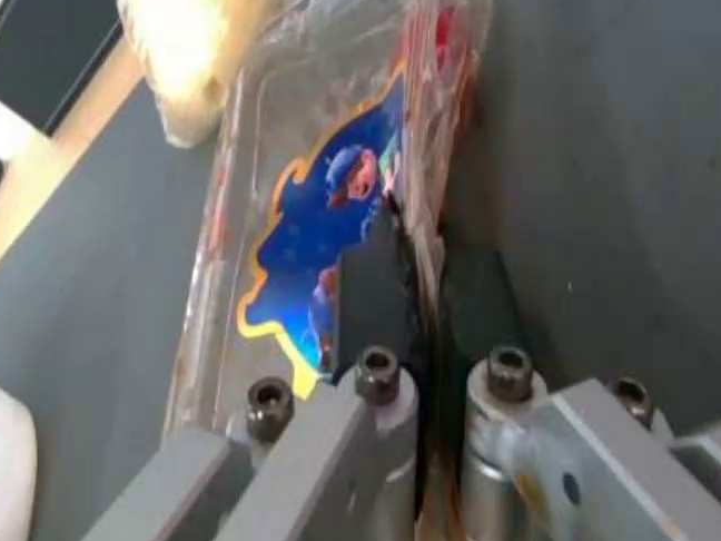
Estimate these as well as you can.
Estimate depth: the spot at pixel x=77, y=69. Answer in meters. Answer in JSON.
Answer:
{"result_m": 0.593}
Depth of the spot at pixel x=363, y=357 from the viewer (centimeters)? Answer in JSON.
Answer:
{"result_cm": 9.8}
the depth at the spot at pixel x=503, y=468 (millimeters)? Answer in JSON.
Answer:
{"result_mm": 93}
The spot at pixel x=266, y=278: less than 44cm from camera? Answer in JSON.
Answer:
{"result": true}
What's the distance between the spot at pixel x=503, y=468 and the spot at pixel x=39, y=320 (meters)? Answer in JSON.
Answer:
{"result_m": 0.403}
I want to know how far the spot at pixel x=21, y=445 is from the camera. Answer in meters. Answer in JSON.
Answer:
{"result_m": 0.289}
